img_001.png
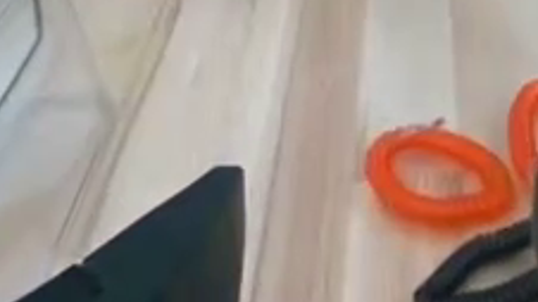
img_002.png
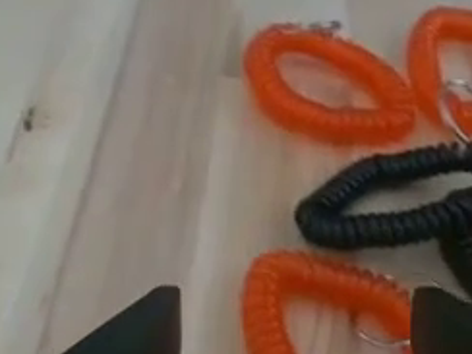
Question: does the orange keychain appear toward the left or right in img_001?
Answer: Right.

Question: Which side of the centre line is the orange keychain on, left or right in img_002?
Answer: Right.

